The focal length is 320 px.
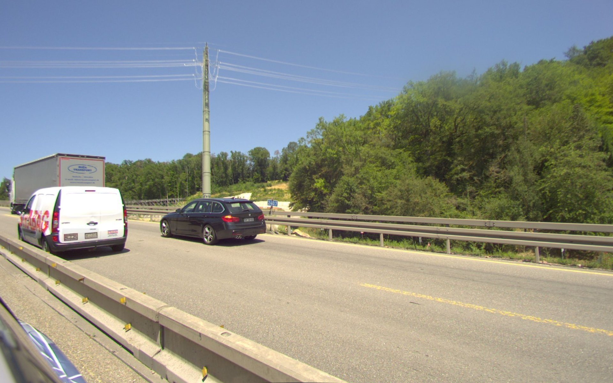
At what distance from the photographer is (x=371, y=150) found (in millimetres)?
61735

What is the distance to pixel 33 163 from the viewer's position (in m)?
23.1

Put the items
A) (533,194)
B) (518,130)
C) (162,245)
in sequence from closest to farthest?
(162,245), (533,194), (518,130)

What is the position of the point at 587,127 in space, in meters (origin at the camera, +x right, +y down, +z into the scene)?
(31.61, -6.76, 35.25)

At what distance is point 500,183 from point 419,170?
12.3 meters

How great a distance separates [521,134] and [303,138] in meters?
40.1

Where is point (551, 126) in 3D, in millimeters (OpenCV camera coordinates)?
(30509, -7633, 38979)

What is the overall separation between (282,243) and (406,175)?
36.6 meters

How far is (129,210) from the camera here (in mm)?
7099

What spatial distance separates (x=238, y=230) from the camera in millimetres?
8941

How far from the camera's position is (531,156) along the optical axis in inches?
1463

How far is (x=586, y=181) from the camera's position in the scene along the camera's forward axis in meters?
31.9

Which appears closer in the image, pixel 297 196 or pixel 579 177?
pixel 579 177

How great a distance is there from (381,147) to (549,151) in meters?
28.4

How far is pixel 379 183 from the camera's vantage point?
46.6 metres

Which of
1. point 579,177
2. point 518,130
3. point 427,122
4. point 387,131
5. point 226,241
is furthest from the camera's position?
point 387,131

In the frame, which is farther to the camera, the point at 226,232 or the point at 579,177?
the point at 579,177

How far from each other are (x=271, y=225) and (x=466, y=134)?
53433mm

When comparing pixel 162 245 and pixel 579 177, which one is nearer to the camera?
pixel 162 245

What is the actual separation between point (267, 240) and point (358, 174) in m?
50.8

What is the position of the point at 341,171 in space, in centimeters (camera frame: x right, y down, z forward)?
(765, -347, 6160)

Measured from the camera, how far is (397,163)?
5157 centimetres

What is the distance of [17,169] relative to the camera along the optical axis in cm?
2654
